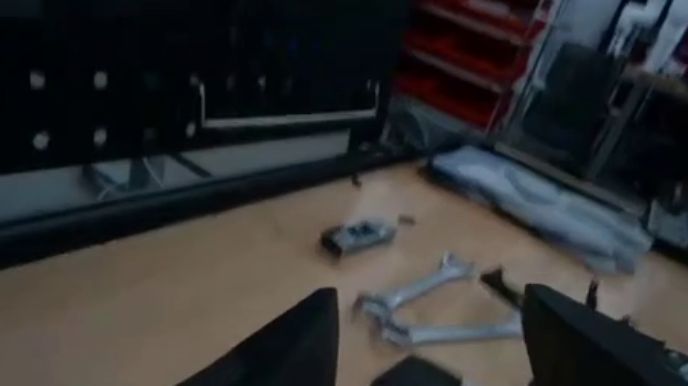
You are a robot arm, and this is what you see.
**Question:** Is point (633, 43) nearer to the camera than point (293, 109), or the other way round?
**Answer:** point (293, 109)

**Question:** how about point (75, 307), is it farther than 10 cm from the camera
**Answer:** yes

**Question:** Estimate depth: point (636, 324).
**Answer:** 39.4 cm

**Question:** depth from camera for point (363, 66)
**Answer:** 49.4 cm

**Question:** Range to point (406, 191)?
**Answer:** 51.9 cm

**Question:** What's the depth of point (601, 249) in this frame?
**Answer:** 47.6 cm

